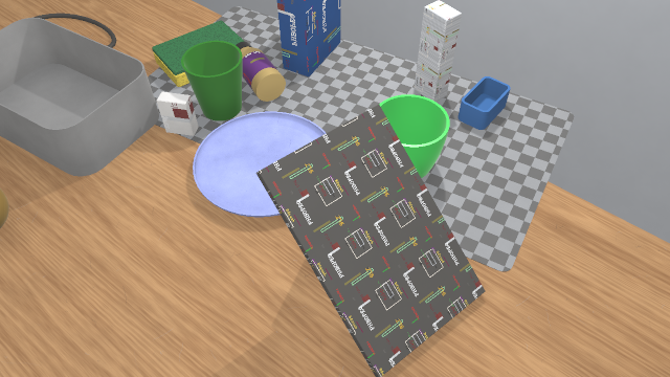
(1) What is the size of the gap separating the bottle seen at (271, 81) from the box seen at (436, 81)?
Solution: 17.5 cm
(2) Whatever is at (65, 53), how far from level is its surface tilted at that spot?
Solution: 90 degrees
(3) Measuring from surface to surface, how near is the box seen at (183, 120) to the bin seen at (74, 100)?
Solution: 2.0 cm
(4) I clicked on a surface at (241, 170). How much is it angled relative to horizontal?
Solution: 0 degrees
